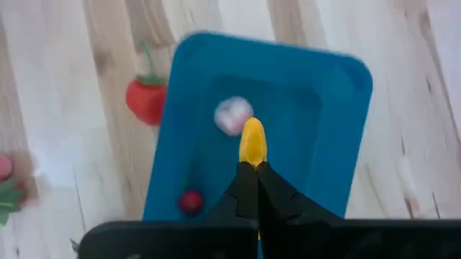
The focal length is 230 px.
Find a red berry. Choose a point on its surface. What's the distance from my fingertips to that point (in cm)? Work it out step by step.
Where the fingertips would meet: pixel (253, 170), depth ~ 10.9 cm
Red berry: pixel (190, 201), depth ~ 21.1 cm
Ahead = object depth - fingertip depth = 21.1 - 10.9 = 10.2 cm
Right of the fingertips ~ -4.7 cm
Down from the fingertips ~ 4.5 cm
Distance = sqrt(ahead**2 + right**2 + down**2) = sqrt(10.2**2 + (-4.7)**2 + 4.5**2) = 12.1 cm
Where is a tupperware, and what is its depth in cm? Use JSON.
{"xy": [316, 129], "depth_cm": 20.8}
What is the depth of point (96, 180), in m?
0.227
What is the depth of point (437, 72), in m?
0.200
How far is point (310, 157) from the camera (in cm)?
20.8
